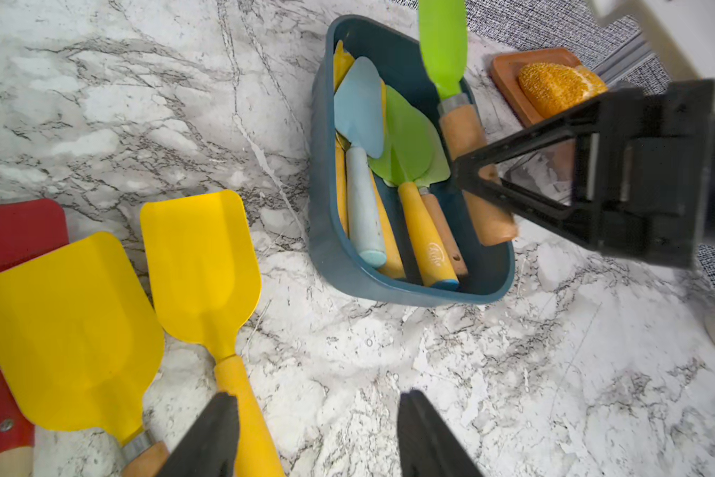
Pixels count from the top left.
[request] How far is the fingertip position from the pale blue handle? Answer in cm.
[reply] 17.2 cm.
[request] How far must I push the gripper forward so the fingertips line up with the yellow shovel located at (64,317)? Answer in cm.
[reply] 7.6 cm from the fingertips.
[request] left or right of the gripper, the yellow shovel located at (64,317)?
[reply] Should be left.
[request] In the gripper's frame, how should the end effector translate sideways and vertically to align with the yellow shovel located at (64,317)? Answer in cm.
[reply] Shift 12.6 cm left and 4.2 cm down.
